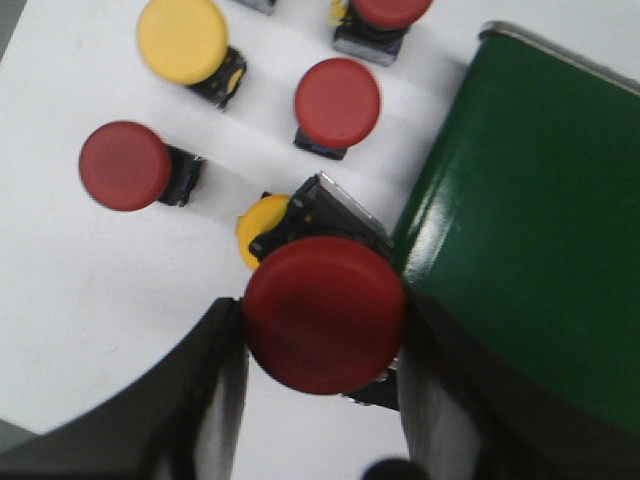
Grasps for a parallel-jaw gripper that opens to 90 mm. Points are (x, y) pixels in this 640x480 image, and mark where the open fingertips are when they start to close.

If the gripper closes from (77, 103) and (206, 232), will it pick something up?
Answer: Yes

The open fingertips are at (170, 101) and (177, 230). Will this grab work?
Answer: Yes

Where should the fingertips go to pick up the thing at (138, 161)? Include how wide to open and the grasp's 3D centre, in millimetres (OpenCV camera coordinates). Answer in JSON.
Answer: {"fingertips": [[142, 229], [146, 104]], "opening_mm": 61, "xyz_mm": [-86, -26, 241]}

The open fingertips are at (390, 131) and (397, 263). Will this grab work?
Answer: No

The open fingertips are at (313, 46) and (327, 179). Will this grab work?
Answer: Yes

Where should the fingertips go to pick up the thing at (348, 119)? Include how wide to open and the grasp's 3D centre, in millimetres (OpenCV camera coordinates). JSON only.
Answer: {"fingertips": [[277, 82], [387, 141]], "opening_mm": 61, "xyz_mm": [6, -53, 242]}

